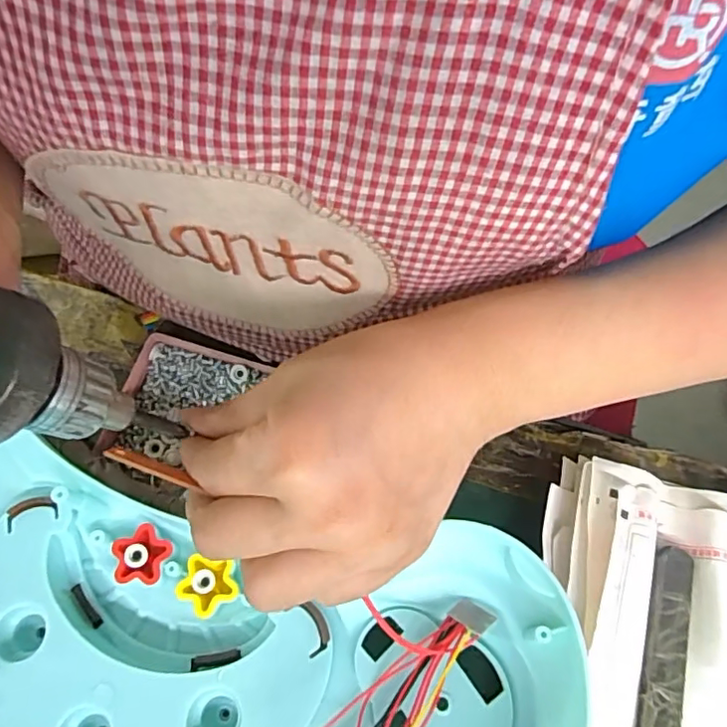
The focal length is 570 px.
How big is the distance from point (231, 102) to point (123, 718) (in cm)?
22.5

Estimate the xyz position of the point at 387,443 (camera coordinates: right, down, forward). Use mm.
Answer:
(7, 24, 171)

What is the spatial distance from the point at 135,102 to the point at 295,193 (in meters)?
0.05

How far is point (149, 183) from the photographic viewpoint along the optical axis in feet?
0.58

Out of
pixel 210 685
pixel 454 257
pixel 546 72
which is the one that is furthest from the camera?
pixel 210 685

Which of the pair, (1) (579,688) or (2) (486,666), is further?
(2) (486,666)

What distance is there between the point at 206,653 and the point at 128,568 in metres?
0.05

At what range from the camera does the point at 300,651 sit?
0.23m

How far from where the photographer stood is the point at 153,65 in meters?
0.15

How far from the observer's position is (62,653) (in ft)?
0.74

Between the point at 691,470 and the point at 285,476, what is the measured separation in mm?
238

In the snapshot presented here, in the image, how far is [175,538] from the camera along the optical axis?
262 mm

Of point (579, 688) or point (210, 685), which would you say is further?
point (210, 685)

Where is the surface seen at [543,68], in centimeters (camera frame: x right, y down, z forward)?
(4.2, -6.8, 13.4)

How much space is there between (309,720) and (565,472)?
0.534 feet

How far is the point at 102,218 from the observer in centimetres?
21.6

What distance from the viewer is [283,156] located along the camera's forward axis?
162mm

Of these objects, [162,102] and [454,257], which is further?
[454,257]

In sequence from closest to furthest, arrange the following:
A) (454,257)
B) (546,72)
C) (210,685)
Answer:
(546,72), (454,257), (210,685)

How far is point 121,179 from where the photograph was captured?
17.9 centimetres

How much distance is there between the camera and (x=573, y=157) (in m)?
0.15

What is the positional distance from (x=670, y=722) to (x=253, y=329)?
0.25 m

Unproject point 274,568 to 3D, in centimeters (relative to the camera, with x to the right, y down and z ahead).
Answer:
(-2.8, 6.4, 17.4)
